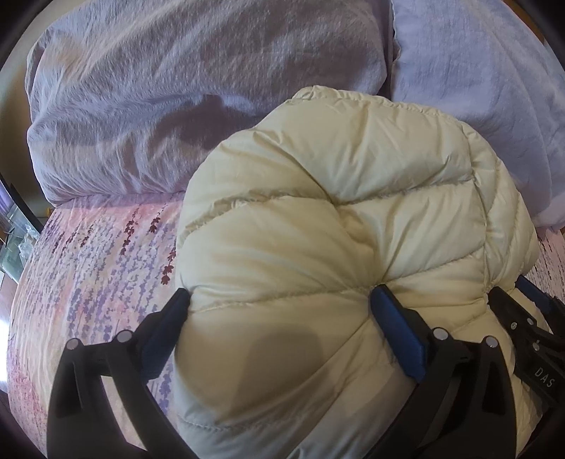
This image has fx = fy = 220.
1. between point (442, 303) and point (159, 244) which is further from camera
Point (159, 244) sits farther back.
2. what is distance of point (356, 106) to the camera
Use mm.
I'd say 95 mm.
3. Is point (303, 303) more distant from the camera than 70 mm?
Yes.
4. Measure point (335, 54) to point (159, 244), straight line. Use mm.
roughly 233 mm
5. Let me know the depth of point (335, 54). Use mm.
129 mm.
